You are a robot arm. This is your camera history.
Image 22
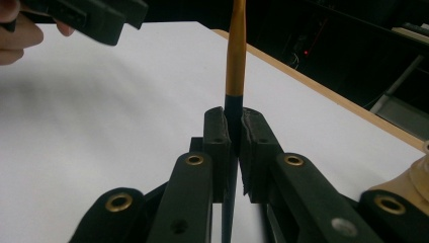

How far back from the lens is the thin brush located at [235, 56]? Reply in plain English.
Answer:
Somewhere near 83 millimeters.
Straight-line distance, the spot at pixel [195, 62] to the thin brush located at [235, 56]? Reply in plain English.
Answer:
317 millimeters
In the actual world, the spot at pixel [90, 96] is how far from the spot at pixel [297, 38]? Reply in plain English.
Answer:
approx 1819 millimeters
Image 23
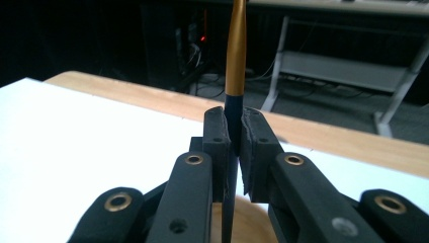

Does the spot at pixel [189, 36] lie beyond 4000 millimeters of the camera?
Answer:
no
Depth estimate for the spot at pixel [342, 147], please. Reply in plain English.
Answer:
Approximately 333 millimeters.
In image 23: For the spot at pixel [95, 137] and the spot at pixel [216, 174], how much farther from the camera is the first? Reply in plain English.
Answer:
Depth difference is 253 millimeters.
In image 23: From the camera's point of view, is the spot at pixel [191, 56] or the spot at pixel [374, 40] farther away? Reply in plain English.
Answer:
I think the spot at pixel [191, 56].
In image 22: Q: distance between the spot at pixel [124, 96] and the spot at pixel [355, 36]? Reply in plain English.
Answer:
I'd say 1593 millimeters.
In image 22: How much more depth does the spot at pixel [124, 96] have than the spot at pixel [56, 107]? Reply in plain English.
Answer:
by 39 millimeters
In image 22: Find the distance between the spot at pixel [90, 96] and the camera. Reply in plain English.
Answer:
I'd say 254 millimeters.
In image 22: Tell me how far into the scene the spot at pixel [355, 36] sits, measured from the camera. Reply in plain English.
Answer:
1390 millimeters, roughly.
